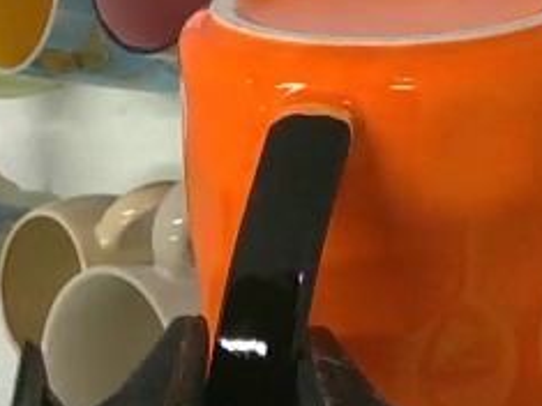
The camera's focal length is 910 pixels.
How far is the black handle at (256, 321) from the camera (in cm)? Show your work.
Real size ≈ 1.1 cm
Edges: (221, 316), (305, 330)
Apparent size = √((305 − 221)² + (330 − 316)²) = 85 px
Distance from the camera = focal length × real size / apparent size = 910 × 1.1 / 85 = 11.8 cm
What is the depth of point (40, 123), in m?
0.629
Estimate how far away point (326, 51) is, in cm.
14.3
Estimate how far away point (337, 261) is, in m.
0.146
